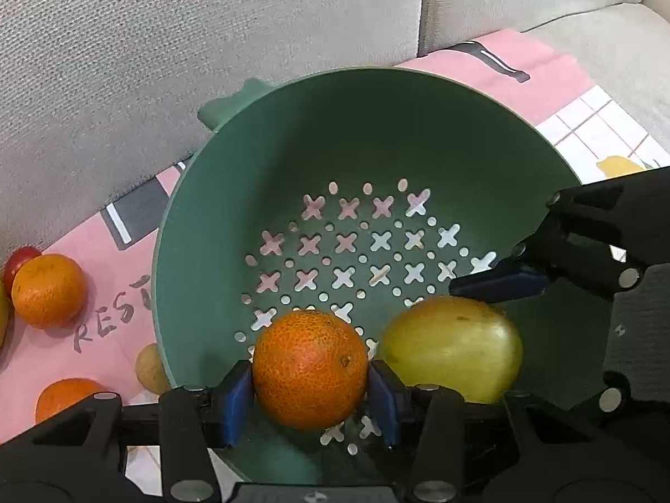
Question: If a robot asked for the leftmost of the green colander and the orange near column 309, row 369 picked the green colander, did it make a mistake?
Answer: yes

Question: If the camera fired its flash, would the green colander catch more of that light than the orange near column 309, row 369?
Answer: no

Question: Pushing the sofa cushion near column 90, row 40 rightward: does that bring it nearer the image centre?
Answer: yes

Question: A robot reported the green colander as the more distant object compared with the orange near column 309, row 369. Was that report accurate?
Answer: yes

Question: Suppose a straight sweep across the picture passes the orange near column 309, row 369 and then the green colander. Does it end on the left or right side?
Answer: right

